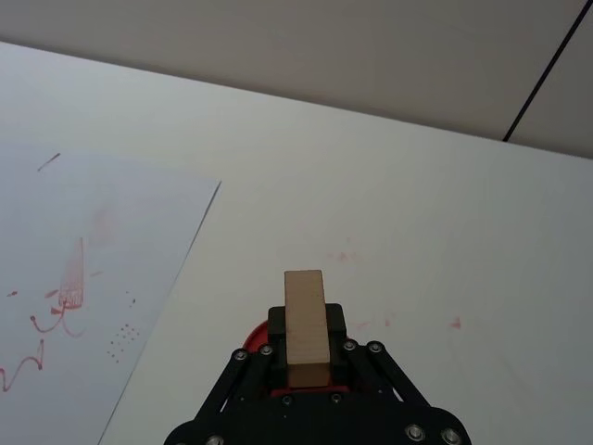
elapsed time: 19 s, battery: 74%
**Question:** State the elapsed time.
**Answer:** 19 s

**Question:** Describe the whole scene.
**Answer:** A black gripper holds a light wooden block above a white surface with a few faint red smudges. On the left lies a sheet of white paper with red scribbles, dots and marks on it. A plain pale wall or panel with a dark line runs along the top.

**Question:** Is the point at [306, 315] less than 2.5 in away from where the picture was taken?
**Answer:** No

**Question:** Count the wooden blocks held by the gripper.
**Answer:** There is one wooden block in the gripper.

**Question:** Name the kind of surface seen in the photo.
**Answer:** A white tabletop

